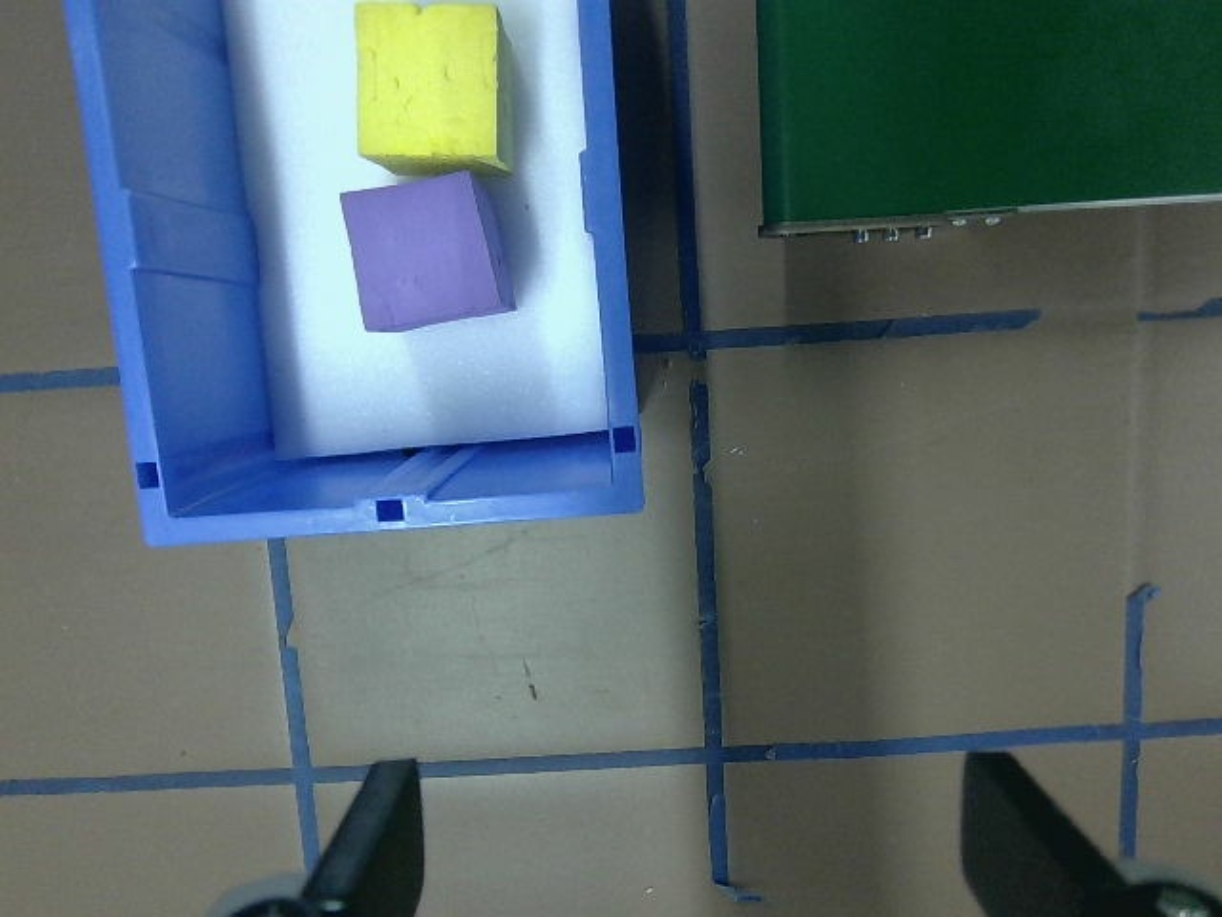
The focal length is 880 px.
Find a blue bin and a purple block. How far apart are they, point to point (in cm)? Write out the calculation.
Blue bin: pixel (180, 258), depth ≈ 37.2 cm
Purple block: pixel (426, 237), depth ≈ 38.0 cm
Difference across the image ≈ 10.2 cm
Depth difference = 38.0 - 37.2 = 0.8 cm
Total distance = sqrt(difference across the image^2 + depth difference^2) = sqrt(10.2^2 + 0.8^2) = 10.2 cm
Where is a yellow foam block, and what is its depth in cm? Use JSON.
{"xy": [434, 62], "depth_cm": 37.1}
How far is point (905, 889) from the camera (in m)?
0.524
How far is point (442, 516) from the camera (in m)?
0.351
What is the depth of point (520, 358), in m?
0.448
